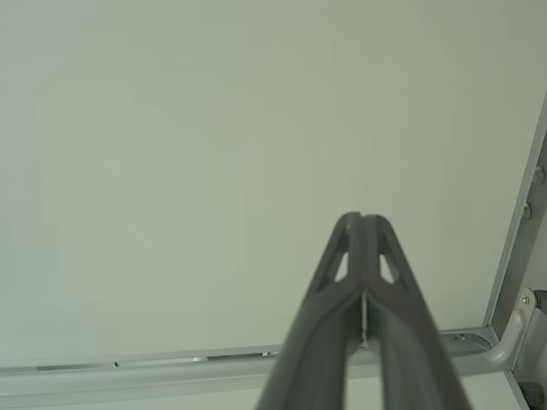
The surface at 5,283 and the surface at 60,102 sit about 407 mm from each other.
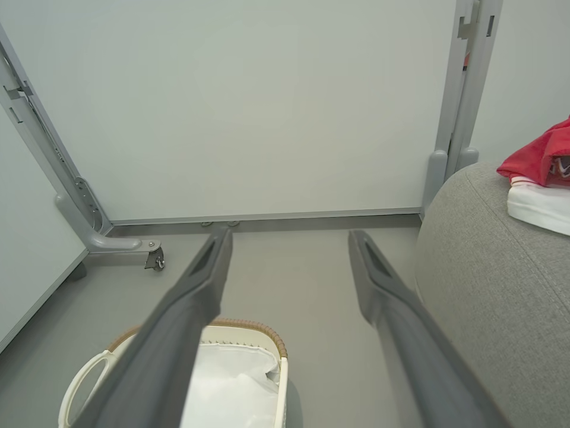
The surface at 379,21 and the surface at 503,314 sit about 543 mm from each other.
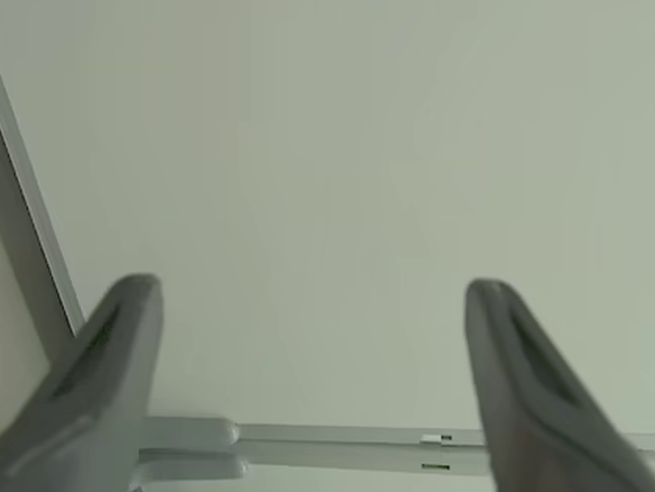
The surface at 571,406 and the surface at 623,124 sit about 646 mm from each other.
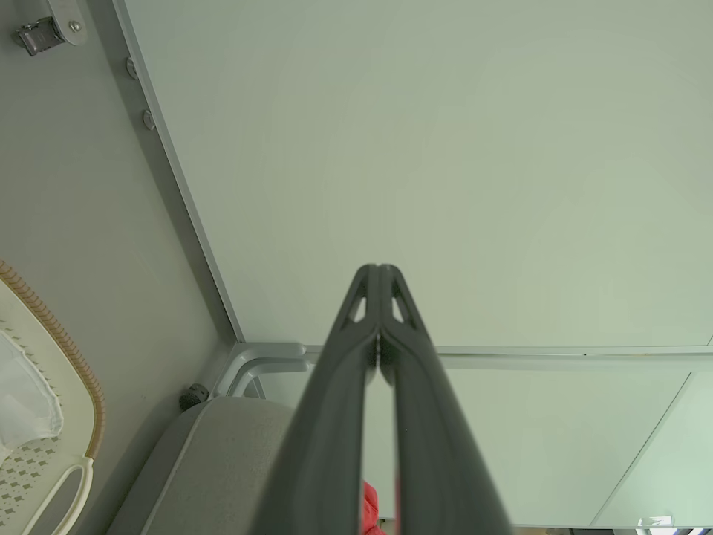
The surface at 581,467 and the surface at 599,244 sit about 854 mm from each other.
